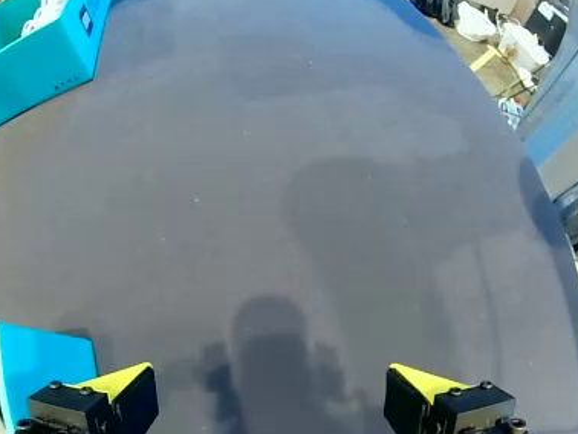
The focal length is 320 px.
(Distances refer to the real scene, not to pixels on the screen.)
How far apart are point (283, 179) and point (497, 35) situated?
2.51m

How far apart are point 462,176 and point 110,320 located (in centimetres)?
45.1

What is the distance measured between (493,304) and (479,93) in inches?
13.83

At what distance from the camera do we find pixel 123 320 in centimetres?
28.8

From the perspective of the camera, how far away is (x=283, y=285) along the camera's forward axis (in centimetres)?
31.2

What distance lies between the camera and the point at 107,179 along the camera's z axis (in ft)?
1.16

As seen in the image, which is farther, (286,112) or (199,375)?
(286,112)

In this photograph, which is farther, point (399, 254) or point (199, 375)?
point (399, 254)

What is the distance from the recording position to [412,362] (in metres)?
0.28

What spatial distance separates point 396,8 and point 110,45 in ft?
1.86

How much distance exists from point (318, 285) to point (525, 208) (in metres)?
0.32

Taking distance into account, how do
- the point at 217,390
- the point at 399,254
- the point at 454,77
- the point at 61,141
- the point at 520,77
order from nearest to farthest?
the point at 217,390, the point at 399,254, the point at 61,141, the point at 454,77, the point at 520,77

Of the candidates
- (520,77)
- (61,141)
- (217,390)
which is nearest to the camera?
(217,390)

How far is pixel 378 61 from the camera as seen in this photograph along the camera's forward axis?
1.509 ft

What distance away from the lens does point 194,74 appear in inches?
16.94

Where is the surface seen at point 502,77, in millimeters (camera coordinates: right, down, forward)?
(1423, -967, 1671)

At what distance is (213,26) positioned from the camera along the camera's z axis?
1.593 ft

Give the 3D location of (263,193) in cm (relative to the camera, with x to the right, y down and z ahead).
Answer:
(-2.7, -2.6, 35.2)

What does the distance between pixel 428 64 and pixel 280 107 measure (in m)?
0.28

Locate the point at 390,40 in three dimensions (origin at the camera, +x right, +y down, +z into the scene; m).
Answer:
(0.180, -0.314, 0.491)

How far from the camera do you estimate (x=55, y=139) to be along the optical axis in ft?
1.25

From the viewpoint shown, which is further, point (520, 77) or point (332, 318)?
point (520, 77)

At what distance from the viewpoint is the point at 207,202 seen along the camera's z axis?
34.5cm
